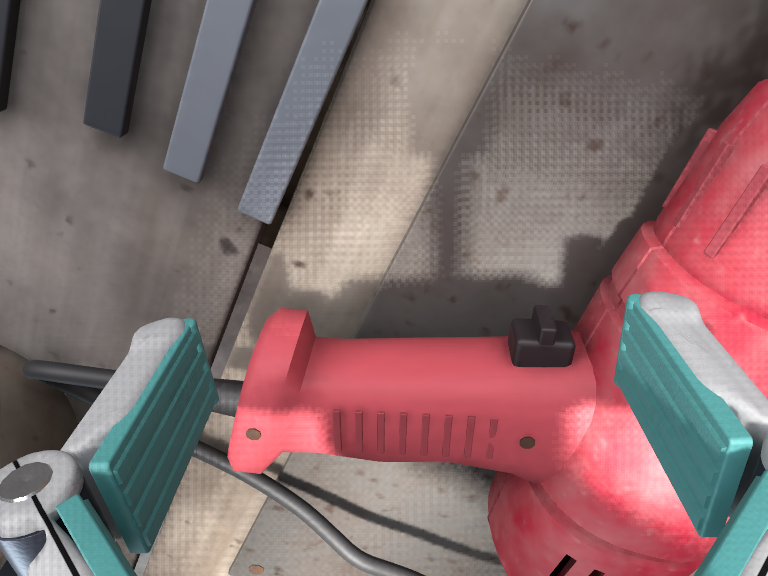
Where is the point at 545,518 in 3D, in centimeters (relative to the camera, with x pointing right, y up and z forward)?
(5.2, -7.4, 18.3)

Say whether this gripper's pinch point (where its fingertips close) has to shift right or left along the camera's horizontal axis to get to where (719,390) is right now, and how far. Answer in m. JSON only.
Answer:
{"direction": "right", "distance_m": 0.051}

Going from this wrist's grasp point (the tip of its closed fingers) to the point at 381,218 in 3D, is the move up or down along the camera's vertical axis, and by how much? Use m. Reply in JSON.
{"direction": "up", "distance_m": 0.038}

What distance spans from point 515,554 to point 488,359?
7.4 centimetres

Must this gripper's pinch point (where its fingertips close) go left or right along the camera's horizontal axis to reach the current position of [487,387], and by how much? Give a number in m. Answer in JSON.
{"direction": "right", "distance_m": 0.025}

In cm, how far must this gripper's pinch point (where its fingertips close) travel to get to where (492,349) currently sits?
5.4

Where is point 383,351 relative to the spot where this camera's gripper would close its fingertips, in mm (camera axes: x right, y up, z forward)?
(-6, -6, 48)

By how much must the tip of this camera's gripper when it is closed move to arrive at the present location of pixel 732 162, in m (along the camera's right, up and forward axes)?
(0.079, 0.045, 0.005)

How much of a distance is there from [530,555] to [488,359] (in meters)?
0.071

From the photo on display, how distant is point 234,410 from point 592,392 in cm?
11.4

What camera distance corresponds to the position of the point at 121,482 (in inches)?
3.84

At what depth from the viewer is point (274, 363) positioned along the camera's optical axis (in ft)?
0.555

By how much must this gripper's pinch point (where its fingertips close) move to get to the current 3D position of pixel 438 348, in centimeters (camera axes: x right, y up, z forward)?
(1.1, -0.5, 4.8)

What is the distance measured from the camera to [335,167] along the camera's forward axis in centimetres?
18.7

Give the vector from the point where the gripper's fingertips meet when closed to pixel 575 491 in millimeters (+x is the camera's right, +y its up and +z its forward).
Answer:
(52, -47, 38)

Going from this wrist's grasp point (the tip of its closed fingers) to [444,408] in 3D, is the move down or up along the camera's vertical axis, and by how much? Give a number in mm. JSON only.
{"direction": "down", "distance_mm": 22}

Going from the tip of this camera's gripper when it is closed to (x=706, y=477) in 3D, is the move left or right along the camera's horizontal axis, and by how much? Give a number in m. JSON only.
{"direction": "right", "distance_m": 0.048}

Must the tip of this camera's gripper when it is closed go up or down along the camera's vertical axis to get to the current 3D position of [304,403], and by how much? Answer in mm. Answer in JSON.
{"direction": "down", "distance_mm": 21}

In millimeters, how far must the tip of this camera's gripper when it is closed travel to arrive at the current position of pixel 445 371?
43

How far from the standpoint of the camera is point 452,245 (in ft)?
0.644
